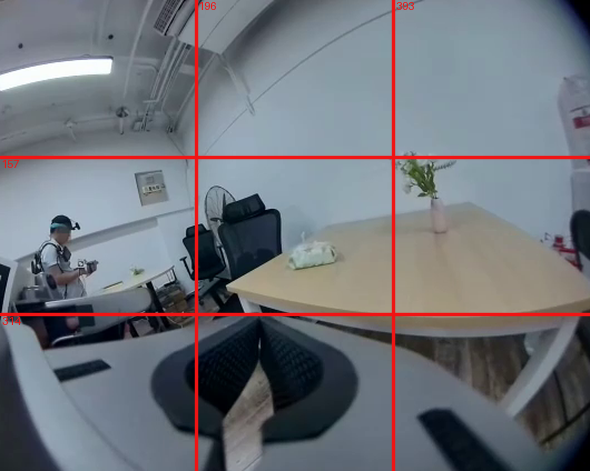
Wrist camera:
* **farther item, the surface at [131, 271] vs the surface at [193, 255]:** the surface at [193, 255]
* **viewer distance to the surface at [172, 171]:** 2.2 metres
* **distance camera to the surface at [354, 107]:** 1.0 metres
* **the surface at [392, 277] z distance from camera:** 0.4 metres
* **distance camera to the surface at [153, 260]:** 2.0 metres
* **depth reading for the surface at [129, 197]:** 1.7 metres
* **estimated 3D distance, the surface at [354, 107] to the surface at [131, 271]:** 2.7 metres
